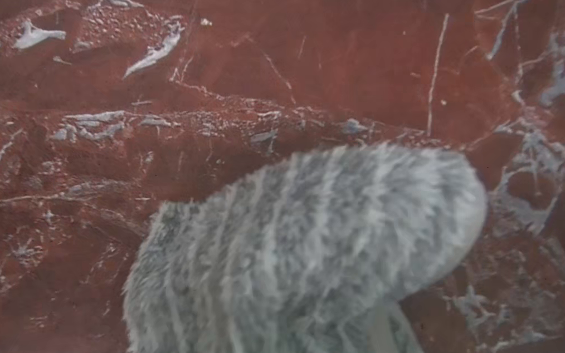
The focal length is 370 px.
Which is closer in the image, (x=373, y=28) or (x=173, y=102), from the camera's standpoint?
(x=173, y=102)

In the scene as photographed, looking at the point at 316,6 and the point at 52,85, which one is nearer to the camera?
the point at 52,85

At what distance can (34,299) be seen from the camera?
0.14m

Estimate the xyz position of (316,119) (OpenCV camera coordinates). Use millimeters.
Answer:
(13, -23, 172)

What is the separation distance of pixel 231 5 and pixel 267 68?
0.111 ft

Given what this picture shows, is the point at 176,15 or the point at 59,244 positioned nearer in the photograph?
the point at 59,244

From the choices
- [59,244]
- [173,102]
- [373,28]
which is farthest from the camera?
[373,28]

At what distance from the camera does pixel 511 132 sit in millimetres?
183

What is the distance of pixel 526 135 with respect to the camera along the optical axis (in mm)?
184

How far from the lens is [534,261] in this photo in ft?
0.55

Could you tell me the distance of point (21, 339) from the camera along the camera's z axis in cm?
13.2

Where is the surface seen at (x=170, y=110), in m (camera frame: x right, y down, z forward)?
(-0.051, -0.028, 0.164)

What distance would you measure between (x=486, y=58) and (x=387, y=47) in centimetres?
4.3

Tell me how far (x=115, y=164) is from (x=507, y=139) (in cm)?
16.7

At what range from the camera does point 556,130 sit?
18.6cm

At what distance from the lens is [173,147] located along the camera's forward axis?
16.0cm

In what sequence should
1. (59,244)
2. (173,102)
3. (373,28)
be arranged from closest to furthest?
(59,244) → (173,102) → (373,28)

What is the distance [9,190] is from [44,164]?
18 millimetres

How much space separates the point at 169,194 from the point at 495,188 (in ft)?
0.44

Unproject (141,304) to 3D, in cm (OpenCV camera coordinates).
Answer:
(-4.2, 3.6, 10.5)

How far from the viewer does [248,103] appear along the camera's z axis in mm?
169

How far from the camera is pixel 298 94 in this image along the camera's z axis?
0.569ft

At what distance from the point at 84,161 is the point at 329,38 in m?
0.12
